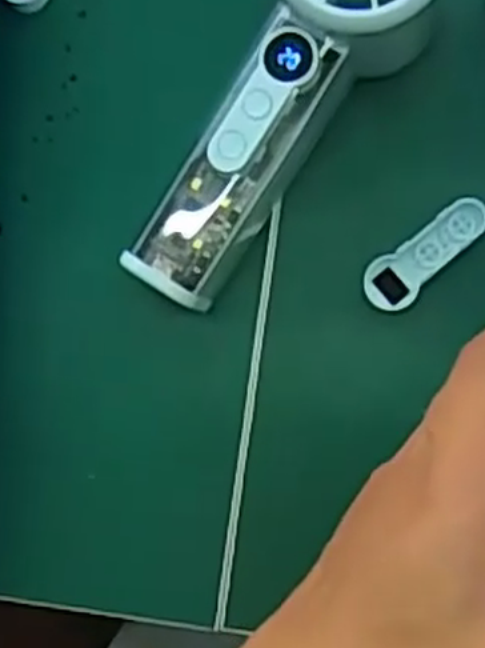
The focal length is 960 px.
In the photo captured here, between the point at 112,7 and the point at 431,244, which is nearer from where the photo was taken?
the point at 431,244

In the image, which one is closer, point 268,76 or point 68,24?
point 268,76

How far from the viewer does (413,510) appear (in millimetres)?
237

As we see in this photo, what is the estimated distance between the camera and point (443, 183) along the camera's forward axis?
34.3 centimetres

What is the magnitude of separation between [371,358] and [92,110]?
0.456 ft

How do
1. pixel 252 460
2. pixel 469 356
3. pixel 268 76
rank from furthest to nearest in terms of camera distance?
pixel 252 460, pixel 268 76, pixel 469 356

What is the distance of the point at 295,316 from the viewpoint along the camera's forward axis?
1.140 ft

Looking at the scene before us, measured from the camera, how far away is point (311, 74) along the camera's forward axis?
311 mm

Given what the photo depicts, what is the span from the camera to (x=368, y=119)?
0.349 metres

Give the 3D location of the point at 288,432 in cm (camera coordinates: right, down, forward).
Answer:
(1.7, 3.9, 34.5)

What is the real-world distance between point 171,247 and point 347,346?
73 millimetres

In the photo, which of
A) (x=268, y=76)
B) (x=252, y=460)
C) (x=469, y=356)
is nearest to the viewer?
(x=469, y=356)

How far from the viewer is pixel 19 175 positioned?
36.4 cm

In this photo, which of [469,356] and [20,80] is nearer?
[469,356]

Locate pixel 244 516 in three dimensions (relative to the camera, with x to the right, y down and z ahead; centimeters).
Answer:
(0.1, 7.0, 34.2)

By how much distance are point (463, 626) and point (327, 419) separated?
5.06 inches

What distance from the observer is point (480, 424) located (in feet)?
0.779

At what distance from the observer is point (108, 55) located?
1.224 feet

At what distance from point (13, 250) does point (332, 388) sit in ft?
0.421

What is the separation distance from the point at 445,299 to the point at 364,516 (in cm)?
10.9

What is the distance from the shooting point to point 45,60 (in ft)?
1.210

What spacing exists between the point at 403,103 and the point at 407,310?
74mm

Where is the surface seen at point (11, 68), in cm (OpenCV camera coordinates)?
(-8.5, -9.3, 36.8)
